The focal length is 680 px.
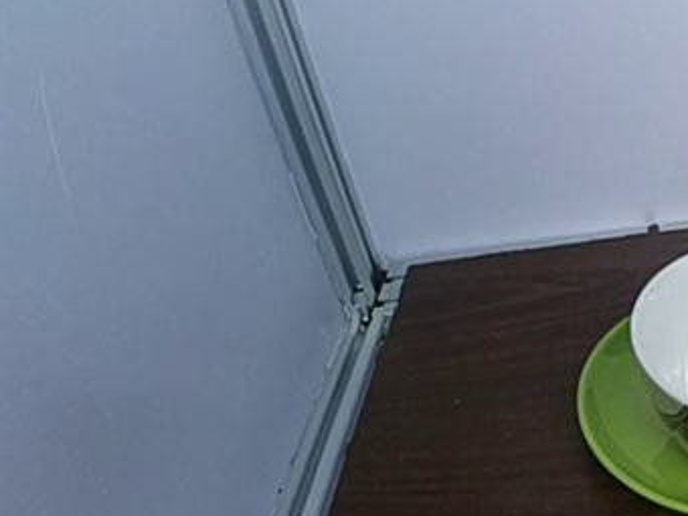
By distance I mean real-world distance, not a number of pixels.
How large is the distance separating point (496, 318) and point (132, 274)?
0.710 ft

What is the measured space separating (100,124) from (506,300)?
26.0cm

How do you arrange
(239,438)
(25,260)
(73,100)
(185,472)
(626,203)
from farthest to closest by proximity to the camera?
(626,203) > (239,438) > (185,472) > (73,100) > (25,260)

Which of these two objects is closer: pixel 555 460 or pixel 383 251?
pixel 555 460

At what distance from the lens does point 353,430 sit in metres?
0.368

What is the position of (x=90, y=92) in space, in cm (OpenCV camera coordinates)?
(-11.8, -7.5, 29.4)

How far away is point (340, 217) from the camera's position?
50.1cm

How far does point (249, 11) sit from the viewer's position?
432 millimetres

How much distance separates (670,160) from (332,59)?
24.5 centimetres

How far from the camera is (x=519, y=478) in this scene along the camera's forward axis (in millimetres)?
292

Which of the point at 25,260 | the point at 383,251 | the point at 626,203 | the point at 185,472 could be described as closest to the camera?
the point at 25,260

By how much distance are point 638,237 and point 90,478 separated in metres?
0.366

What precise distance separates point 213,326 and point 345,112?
19.6 centimetres

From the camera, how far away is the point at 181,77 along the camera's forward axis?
36.6 cm

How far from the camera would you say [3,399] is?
226 mm

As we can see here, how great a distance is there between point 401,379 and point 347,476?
0.247 ft

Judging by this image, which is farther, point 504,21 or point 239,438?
point 504,21

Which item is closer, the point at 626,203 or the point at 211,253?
the point at 211,253

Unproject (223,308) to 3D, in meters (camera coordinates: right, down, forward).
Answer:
(-0.067, 0.027, 0.371)

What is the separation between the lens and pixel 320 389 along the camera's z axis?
0.443 metres

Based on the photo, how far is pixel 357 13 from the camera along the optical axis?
1.442 ft

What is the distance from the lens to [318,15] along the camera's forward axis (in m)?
0.448

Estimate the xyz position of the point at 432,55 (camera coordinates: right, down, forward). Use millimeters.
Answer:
(56, -136, 440)
